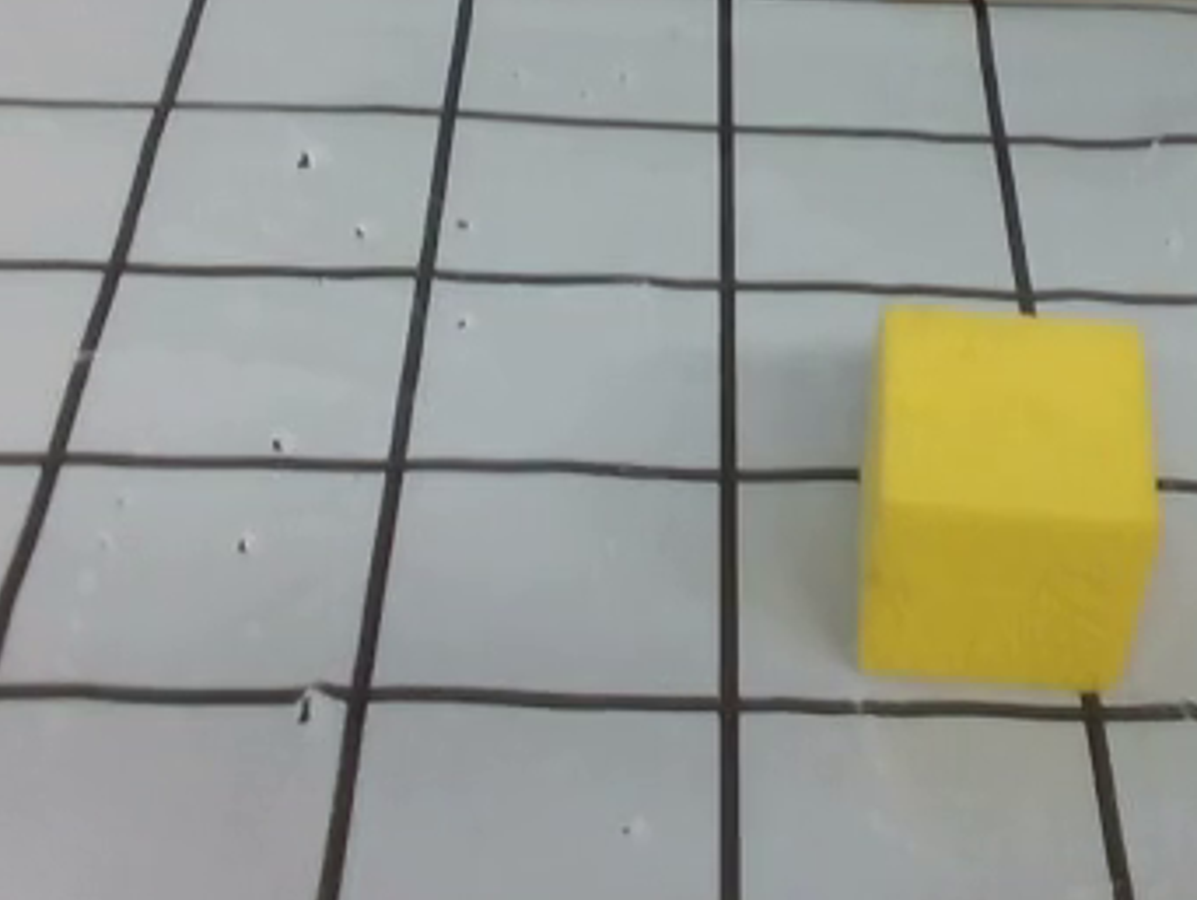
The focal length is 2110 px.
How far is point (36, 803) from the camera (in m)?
0.269
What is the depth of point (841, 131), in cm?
38.1
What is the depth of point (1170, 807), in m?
0.278
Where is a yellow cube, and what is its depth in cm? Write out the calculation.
Location: (1009, 516)
Edges: (997, 679), (1024, 320)
Span in pixels = sqrt((1024 - 997)^2 + (679 - 320)^2) = 360 px
True span ≈ 4.9 cm
Distance = focal length * true span / span in pixels = 2110 * 4.9 / 360 = 28.7 cm
